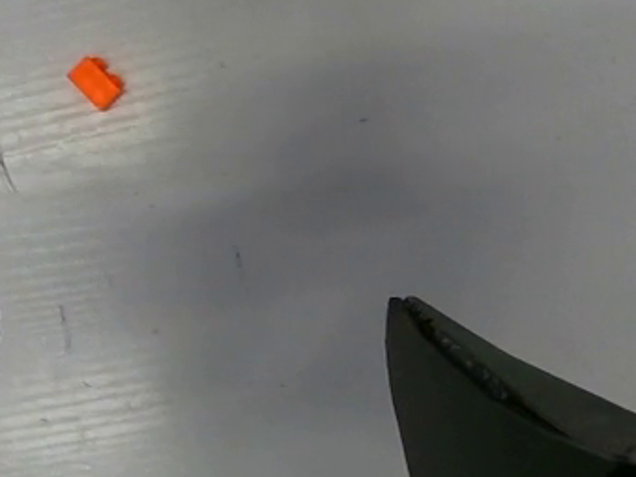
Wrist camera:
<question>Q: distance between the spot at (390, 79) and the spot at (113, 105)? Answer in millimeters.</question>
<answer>Approximately 93mm</answer>
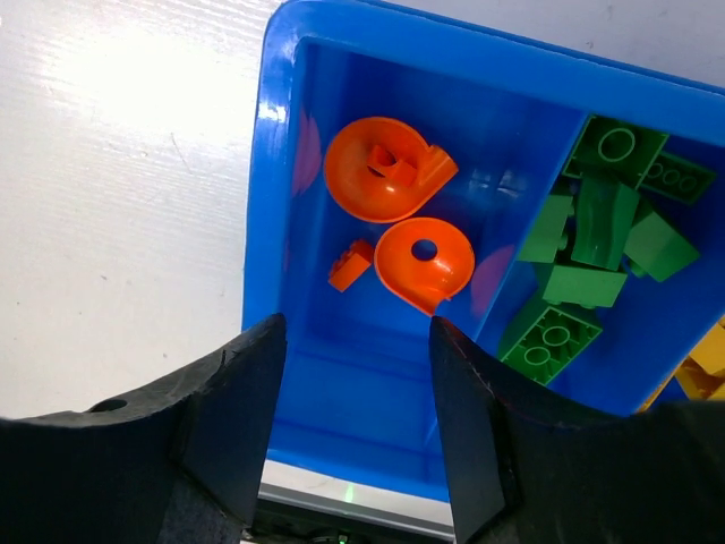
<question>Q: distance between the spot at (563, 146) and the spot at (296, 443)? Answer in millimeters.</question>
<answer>Approximately 175mm</answer>
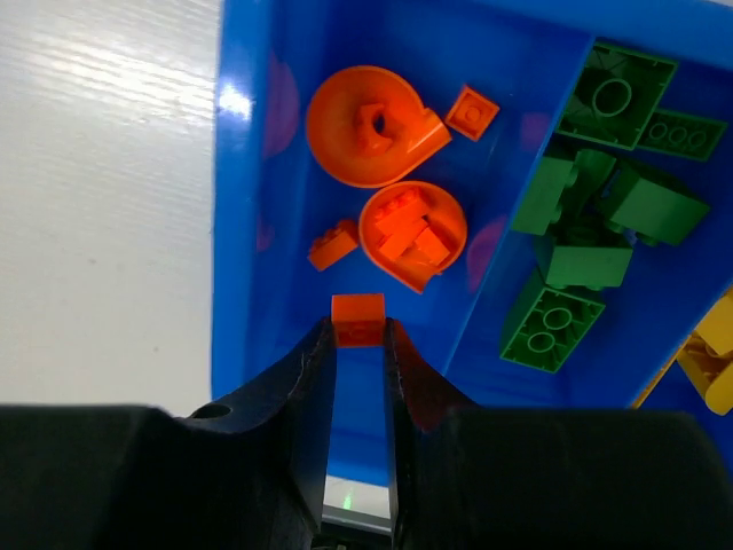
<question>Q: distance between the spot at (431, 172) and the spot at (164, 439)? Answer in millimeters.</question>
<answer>Approximately 181mm</answer>
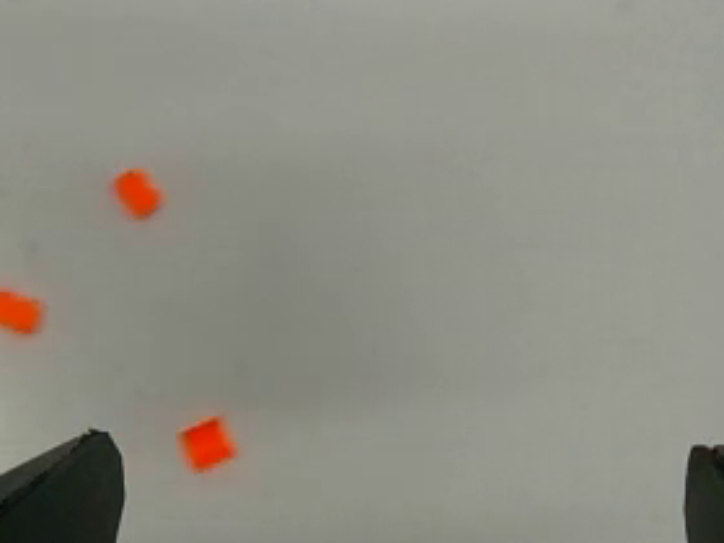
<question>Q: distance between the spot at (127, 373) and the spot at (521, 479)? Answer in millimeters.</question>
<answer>Approximately 164mm</answer>
